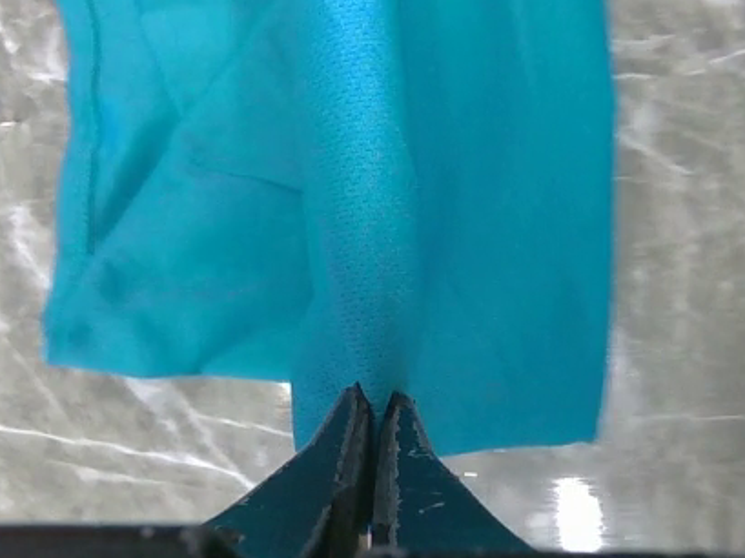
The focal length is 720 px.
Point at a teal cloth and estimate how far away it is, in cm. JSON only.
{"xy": [337, 166], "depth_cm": 18.3}
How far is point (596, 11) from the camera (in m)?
0.284
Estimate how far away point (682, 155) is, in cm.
29.6
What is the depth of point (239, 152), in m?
0.282
